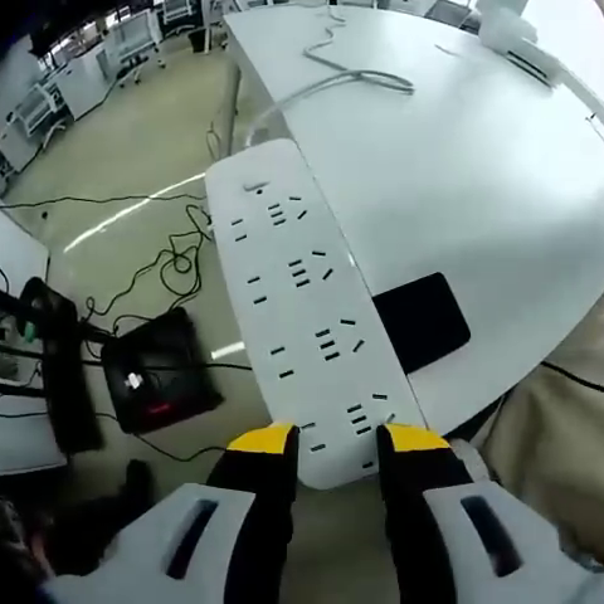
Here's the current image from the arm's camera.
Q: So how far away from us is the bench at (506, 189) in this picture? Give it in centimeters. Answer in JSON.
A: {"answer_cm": 20.5}
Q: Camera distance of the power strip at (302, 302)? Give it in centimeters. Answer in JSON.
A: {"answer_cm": 13.8}
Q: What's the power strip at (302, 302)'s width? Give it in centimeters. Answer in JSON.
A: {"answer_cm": 7.2}
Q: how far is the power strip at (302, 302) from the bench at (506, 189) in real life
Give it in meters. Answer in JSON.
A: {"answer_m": 0.231}
